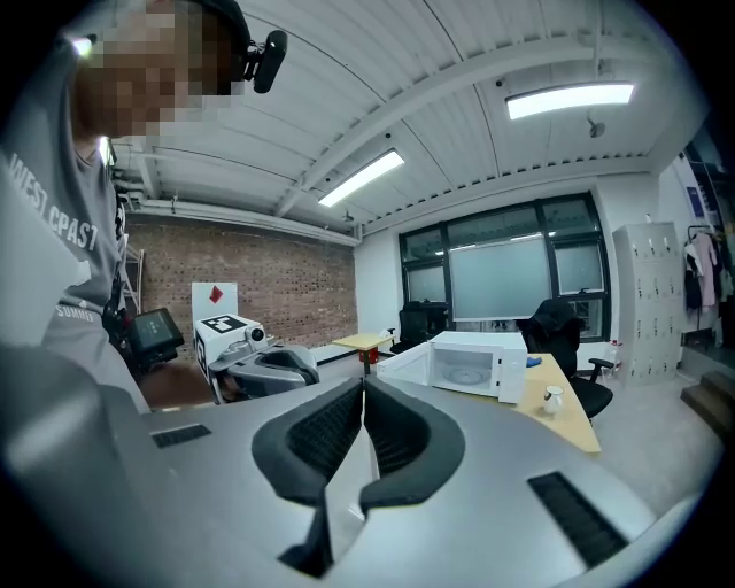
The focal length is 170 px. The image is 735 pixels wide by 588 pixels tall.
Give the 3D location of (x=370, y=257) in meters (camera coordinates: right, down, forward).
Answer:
(0.141, -0.766, 3.900)

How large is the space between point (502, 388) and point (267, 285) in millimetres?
3140

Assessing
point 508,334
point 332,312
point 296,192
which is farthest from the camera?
point 332,312

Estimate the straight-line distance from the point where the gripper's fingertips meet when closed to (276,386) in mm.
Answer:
90

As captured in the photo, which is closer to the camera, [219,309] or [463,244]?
[219,309]

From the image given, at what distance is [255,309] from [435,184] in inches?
137.85

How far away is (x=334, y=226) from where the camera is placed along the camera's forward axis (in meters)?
3.769

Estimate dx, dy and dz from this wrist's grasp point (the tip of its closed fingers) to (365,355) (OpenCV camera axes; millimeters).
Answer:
(29, 810, 2152)

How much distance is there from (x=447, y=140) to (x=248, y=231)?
3.122 meters

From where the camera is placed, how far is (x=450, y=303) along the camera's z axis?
9.812 ft

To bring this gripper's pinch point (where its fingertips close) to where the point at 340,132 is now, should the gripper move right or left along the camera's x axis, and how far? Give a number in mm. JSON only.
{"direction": "left", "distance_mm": 236}

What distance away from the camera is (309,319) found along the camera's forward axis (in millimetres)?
3260

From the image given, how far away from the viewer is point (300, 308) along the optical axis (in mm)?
3138

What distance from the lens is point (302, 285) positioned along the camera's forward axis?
3206 millimetres

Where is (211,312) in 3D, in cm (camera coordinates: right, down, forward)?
(-175.2, 24.8, 161.7)

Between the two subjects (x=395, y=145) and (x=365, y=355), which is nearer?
(x=395, y=145)

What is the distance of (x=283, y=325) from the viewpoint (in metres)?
2.872

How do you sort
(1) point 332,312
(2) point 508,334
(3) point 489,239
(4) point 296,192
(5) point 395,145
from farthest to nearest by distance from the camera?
1. (1) point 332,312
2. (3) point 489,239
3. (4) point 296,192
4. (5) point 395,145
5. (2) point 508,334

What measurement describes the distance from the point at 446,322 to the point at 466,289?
712 millimetres

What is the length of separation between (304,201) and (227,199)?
1286 mm

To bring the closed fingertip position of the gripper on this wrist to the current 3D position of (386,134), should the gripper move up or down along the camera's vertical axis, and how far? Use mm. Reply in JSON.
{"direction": "up", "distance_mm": 1708}

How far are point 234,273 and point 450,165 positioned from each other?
352.0cm

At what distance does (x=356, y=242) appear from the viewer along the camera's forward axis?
12.475 feet

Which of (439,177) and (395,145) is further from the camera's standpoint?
(439,177)

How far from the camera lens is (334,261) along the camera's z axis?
12.442 ft

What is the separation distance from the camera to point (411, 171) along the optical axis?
2.086 metres

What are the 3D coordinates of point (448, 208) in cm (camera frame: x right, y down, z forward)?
(144.7, -142.7, 264.7)
